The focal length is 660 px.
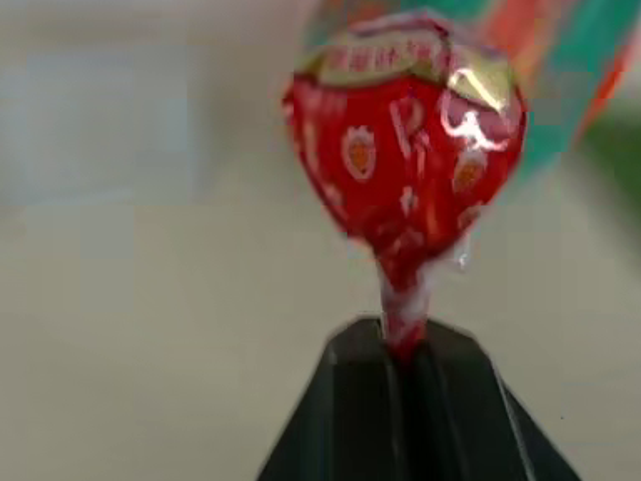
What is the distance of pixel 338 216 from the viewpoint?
78mm

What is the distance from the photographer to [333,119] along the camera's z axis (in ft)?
0.249

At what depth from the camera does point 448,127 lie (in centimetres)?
7.3

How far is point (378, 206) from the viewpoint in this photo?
75 millimetres

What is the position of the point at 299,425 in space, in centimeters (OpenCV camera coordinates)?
(-0.2, 2.0, 7.0)

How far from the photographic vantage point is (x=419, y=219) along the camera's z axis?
7.3 centimetres

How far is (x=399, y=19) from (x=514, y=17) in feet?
1.227

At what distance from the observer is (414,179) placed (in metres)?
0.073

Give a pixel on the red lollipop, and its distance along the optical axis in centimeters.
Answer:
(406, 149), 7.3 centimeters

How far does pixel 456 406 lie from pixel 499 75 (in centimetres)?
3.9

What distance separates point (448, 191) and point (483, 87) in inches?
0.50

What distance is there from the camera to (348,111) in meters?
0.075

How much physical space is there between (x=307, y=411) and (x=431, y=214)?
2.6cm

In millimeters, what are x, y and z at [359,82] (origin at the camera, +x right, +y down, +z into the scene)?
(4, -17, 75)

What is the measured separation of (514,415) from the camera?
0.069 metres
